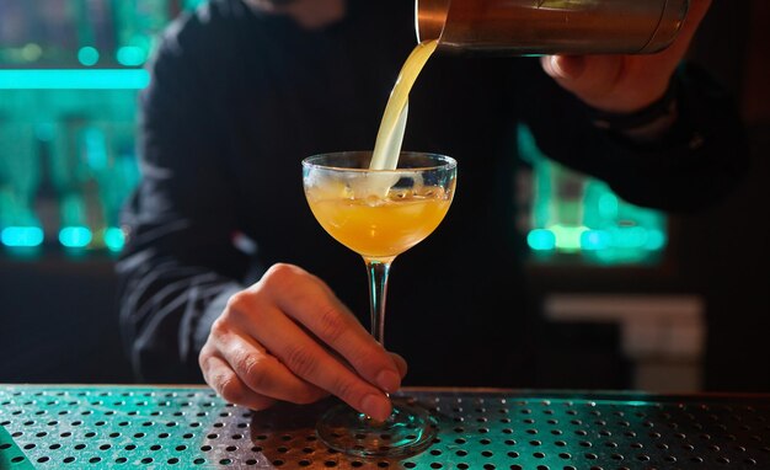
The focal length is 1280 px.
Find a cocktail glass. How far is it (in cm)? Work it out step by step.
Pixel: (379, 240)
Edges: (369, 154), (377, 454)
Apparent size = √((377 − 369)² + (454 − 154)²) = 300 px
Actual size ≈ 16.3 cm
Distance from the camera = focal length × actual size ÷ apparent size = 1280 × 16.3 ÷ 300 = 69.5 cm
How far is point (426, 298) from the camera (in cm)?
99.3
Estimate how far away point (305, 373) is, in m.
0.683
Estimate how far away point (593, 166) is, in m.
0.944
